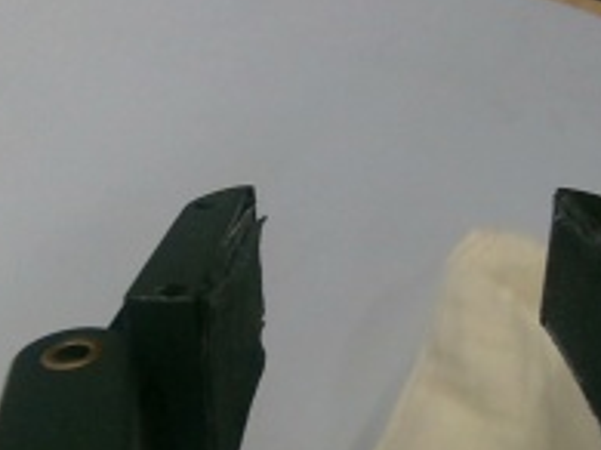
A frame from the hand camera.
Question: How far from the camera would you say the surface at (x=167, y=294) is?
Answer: About 3.1 inches

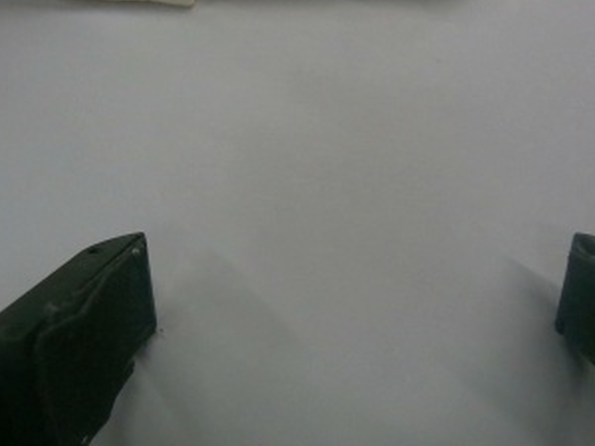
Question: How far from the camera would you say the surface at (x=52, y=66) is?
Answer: About 5.7 inches

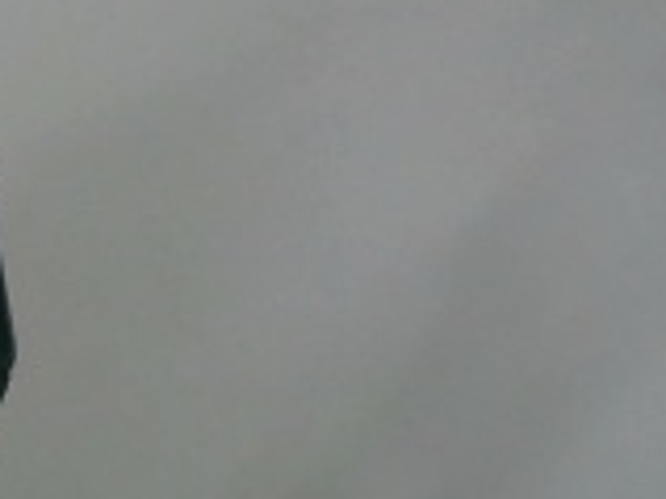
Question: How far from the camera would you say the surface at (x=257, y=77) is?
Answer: About 8.6 inches

